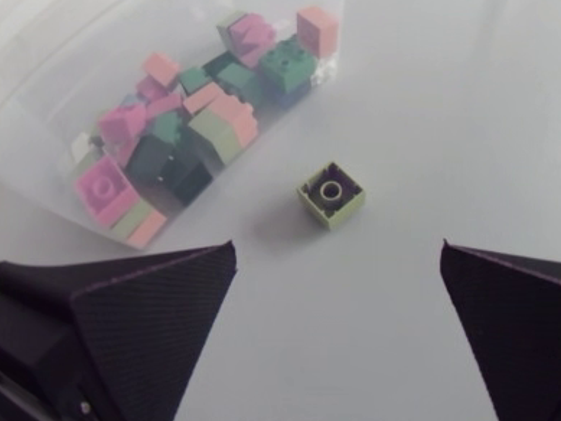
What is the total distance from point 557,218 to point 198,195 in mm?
272

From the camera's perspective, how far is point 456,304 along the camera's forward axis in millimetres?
88

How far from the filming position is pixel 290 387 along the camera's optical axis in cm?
17.9

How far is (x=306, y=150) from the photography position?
24.4cm

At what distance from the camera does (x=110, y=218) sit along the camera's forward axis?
0.184 m

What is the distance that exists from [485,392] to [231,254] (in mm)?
172

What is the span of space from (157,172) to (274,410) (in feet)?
0.526

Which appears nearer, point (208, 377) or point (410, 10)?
point (208, 377)

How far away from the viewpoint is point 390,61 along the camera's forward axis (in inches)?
10.51

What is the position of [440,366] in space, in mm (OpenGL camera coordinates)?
(90, -98, -163)

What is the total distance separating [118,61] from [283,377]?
0.616ft

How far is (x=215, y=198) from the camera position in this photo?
24.2cm

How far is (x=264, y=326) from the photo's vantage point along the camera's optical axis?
0.647 ft

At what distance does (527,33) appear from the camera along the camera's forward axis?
0.836 feet

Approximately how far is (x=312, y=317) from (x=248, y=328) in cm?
4.1

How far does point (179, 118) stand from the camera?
176 millimetres

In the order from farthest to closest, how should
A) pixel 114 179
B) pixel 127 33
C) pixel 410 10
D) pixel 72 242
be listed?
pixel 410 10, pixel 72 242, pixel 114 179, pixel 127 33

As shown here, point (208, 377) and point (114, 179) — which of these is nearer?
point (114, 179)

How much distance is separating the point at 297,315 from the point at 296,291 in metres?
0.015

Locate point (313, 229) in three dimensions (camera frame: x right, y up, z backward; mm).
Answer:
(22, -13, -217)

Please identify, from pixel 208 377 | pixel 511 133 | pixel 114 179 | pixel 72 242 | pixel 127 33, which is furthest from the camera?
pixel 72 242

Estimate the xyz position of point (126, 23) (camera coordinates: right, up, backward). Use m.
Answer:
(-0.065, 0.070, -0.105)

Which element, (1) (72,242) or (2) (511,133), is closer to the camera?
(2) (511,133)
